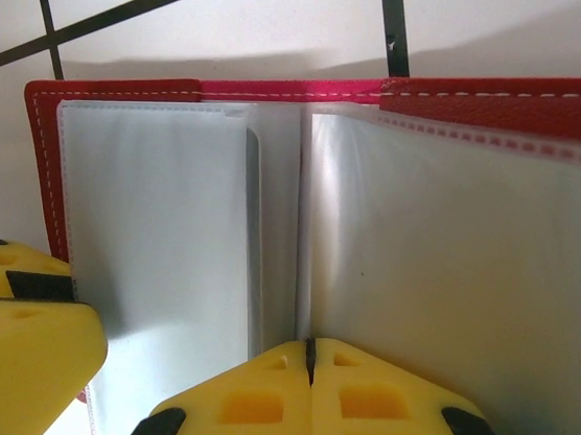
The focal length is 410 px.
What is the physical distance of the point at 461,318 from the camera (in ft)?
0.244

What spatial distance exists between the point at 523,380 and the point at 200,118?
0.078 m

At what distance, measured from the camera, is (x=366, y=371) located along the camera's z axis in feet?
0.244

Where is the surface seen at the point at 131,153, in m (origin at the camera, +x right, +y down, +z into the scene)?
(-0.036, -0.014, 0.093)

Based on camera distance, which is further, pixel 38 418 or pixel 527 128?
pixel 38 418

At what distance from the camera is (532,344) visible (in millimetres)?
69

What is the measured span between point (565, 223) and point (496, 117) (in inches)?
0.80

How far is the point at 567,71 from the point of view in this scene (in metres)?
0.064

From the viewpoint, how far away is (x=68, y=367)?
0.297 ft

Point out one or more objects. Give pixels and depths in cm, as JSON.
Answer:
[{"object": "sleeve", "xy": [460, 271], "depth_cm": 7.3}, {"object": "thin grey strip", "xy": [252, 240], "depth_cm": 8.5}, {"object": "cover", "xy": [491, 99], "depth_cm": 6.6}]

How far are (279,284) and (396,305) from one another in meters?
0.025

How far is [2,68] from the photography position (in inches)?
5.32

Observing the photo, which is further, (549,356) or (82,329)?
(82,329)

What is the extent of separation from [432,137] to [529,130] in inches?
0.60

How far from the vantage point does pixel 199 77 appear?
3.90 inches

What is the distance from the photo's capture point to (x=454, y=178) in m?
0.071

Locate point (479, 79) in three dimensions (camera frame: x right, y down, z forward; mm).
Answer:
(31, -23, 67)
